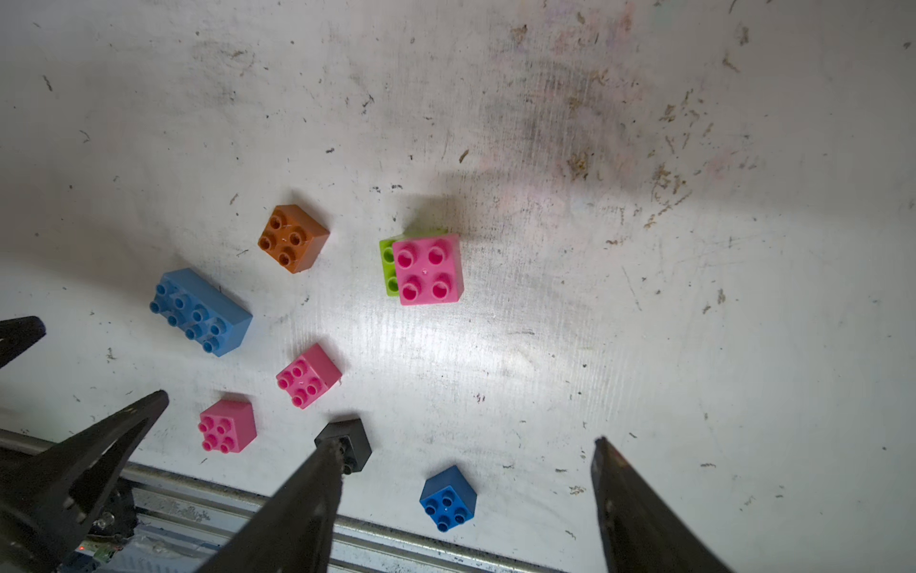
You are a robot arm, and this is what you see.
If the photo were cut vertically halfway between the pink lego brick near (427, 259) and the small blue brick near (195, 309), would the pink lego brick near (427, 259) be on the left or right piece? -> Right
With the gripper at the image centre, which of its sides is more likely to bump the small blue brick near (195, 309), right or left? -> Left
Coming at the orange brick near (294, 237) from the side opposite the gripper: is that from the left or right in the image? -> Left
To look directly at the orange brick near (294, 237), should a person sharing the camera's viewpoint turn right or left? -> Left
